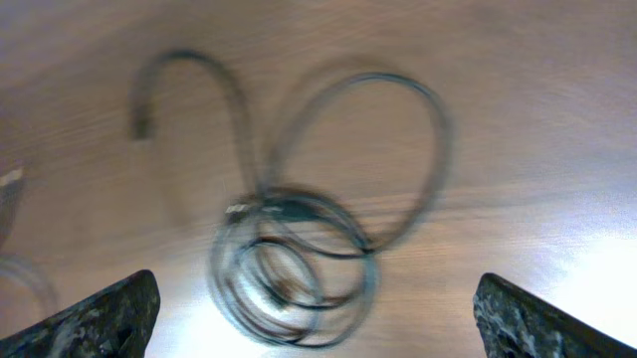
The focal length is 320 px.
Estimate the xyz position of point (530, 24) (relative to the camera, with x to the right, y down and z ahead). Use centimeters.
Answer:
(15.9, -11.3, 23.6)

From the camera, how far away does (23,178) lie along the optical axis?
18.95 inches

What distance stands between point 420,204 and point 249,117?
187mm

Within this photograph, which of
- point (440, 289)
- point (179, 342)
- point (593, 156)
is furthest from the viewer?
point (179, 342)

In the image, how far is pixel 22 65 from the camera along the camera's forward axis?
0.437m

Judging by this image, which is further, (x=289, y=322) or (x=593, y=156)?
(x=289, y=322)

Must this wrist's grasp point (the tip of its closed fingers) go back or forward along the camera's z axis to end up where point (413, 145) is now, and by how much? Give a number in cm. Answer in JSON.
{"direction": "forward", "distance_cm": 18.5}

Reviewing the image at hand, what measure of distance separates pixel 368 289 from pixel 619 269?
19.8cm

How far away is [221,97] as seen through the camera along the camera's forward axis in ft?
1.108

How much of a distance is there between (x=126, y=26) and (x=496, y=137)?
15.75 inches

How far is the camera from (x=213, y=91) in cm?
34.0

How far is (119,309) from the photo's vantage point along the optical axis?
7.8 cm

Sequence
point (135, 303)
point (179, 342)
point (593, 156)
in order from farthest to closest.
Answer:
point (179, 342), point (593, 156), point (135, 303)

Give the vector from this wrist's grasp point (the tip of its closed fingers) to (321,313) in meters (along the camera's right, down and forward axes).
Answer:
(0.007, 0.109, 0.247)

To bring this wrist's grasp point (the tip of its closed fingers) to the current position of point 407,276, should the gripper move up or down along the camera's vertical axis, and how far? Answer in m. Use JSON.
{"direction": "down", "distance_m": 0.058}

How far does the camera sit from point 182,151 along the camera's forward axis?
36.8 cm

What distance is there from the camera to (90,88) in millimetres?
402

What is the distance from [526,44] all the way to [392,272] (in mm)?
219

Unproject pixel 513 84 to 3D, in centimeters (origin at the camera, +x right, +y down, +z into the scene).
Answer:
(15.2, -7.2, 24.6)

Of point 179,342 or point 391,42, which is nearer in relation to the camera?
point 391,42

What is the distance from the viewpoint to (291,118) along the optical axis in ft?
1.034

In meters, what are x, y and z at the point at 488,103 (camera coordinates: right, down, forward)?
(0.137, -0.059, 0.254)

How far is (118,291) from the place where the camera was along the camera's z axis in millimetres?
78

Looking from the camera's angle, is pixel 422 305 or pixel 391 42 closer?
pixel 391 42

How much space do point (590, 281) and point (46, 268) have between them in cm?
68.7

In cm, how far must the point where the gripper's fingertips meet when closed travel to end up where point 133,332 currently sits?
4.9

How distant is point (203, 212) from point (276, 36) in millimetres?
208
